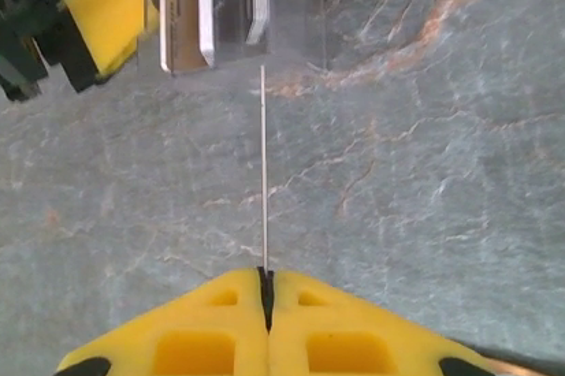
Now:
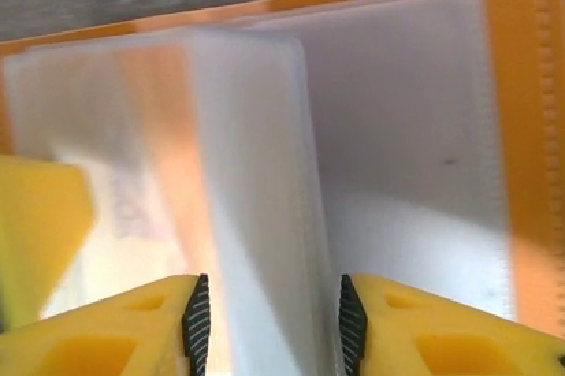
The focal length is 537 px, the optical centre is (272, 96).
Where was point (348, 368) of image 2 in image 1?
on the gripper
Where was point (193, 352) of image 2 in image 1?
on the gripper
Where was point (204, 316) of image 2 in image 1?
on the gripper
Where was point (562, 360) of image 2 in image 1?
on the gripper
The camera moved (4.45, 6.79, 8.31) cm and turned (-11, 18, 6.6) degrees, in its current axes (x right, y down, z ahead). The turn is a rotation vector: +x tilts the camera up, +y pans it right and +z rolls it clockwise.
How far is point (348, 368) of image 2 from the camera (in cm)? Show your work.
Match in image 1: it moves with the camera, so can't triangulate
Depth ≈ 8.7 cm
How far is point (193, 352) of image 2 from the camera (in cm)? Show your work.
Match in image 1: it moves with the camera, so can't triangulate
Depth ≈ 8.0 cm
